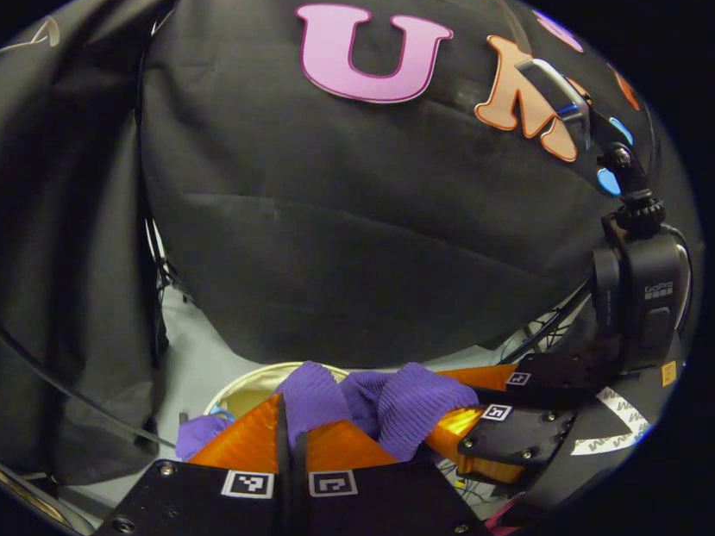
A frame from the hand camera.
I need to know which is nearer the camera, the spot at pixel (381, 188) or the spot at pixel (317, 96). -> spot at pixel (317, 96)
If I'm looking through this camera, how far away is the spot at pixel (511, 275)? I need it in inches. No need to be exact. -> 25
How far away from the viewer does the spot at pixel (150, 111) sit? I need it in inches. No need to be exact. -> 14
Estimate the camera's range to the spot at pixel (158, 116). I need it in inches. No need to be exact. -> 14
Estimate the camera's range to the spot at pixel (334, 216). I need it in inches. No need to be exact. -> 20
